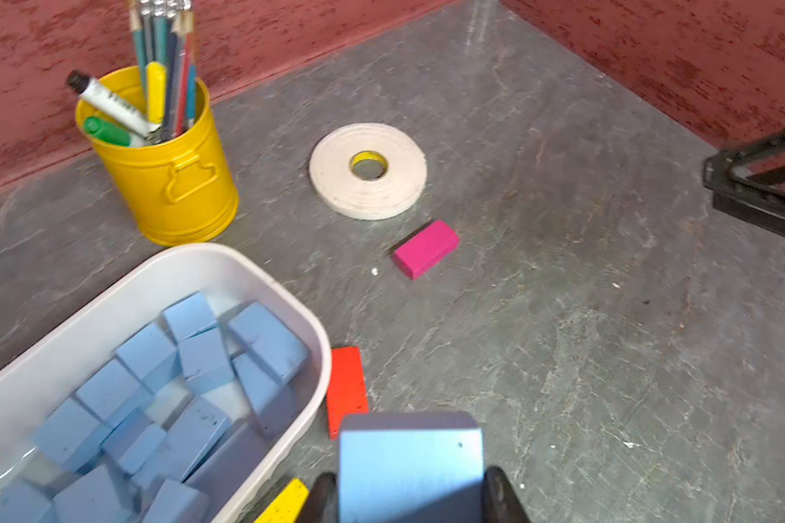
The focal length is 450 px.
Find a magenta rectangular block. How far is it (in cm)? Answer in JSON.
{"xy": [433, 243], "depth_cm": 42.4}
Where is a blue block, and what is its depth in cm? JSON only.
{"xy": [411, 459], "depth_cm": 8.9}
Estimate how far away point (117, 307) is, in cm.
31.7
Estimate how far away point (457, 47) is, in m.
0.630
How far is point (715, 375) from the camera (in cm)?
39.2
